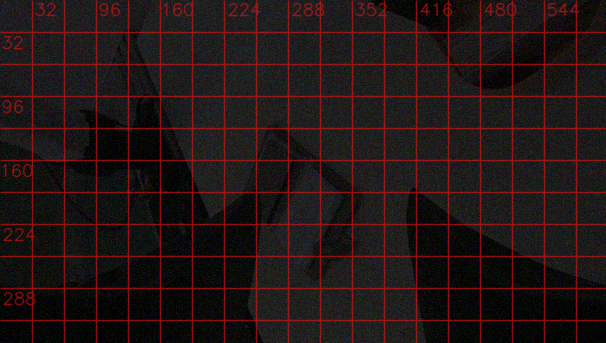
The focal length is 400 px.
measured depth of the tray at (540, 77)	23 centimeters.
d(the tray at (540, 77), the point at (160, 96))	62 centimeters.
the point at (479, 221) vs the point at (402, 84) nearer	The point at (479, 221).
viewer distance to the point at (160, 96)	70 centimeters.
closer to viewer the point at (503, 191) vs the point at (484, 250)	The point at (484, 250).
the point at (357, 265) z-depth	38 centimeters.
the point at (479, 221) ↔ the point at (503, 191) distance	3 centimeters.
